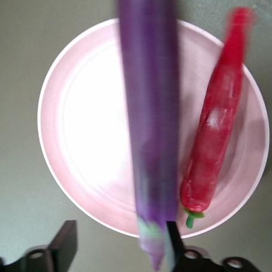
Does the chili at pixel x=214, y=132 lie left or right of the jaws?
Right.
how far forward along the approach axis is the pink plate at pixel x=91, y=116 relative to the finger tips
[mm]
64 millimetres.
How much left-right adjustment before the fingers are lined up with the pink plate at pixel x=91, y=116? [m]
Left: 0.031 metres.
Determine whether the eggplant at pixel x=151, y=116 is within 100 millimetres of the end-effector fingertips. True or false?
True.
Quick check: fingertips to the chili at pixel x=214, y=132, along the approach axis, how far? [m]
0.016 metres.
